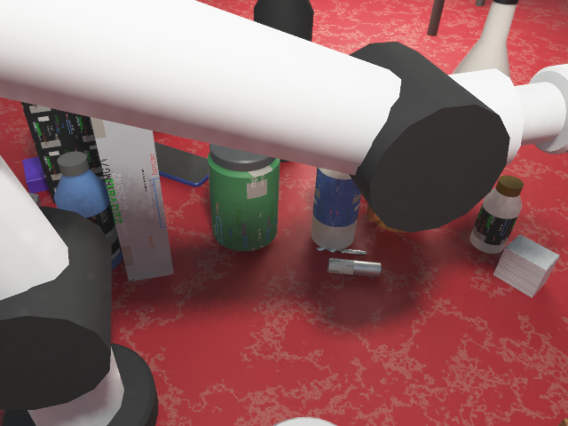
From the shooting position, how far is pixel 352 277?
24.21 inches

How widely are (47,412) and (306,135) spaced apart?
0.296 m

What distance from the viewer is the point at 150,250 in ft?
1.879

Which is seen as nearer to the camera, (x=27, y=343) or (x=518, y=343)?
(x=27, y=343)

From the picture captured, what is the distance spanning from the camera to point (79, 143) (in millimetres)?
665

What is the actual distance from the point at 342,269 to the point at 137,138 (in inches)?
11.44

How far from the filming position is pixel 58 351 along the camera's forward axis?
0.313 metres

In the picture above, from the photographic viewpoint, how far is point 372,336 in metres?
0.545

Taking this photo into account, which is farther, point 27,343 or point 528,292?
point 528,292

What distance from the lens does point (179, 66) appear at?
0.243 metres

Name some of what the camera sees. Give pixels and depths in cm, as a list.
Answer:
- box [35, 175]: 72.1 cm

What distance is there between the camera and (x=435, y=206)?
335 millimetres

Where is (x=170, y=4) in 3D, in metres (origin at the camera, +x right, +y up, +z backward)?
(-0.057, 0.105, -0.246)

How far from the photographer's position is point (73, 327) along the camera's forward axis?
304 millimetres

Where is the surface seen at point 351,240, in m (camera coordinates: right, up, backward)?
(0.092, -0.037, -0.659)

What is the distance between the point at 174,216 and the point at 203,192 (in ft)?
0.230

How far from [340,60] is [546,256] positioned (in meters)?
0.430

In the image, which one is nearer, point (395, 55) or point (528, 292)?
point (395, 55)
